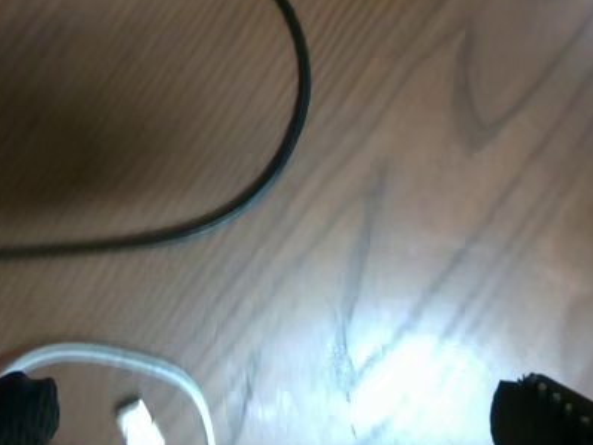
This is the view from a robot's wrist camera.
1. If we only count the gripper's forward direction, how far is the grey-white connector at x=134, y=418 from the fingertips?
Around 8.7 cm to go.
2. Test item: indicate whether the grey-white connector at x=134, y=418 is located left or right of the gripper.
Left, as far as I can tell.
